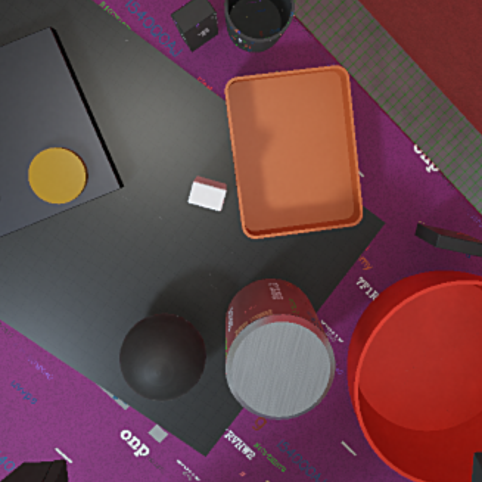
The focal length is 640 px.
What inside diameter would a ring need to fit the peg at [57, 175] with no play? Around 42 mm
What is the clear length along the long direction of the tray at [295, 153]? Around 120 mm
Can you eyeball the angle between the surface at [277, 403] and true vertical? Around 90°
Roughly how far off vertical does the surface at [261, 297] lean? Around 0°
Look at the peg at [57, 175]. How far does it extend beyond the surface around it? Around 10 mm
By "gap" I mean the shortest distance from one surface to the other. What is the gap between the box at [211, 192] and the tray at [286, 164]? Around 8 mm
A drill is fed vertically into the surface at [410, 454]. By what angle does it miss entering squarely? Around 83°
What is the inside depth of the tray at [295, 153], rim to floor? Around 25 mm
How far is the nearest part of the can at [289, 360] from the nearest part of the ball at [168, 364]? Around 17 mm
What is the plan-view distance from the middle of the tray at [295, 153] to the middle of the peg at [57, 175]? Around 181 mm
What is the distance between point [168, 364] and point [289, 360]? Around 97 mm
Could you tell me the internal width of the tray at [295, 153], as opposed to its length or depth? Around 91 mm
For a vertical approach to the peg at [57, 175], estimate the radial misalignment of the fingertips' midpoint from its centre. Around 139 mm
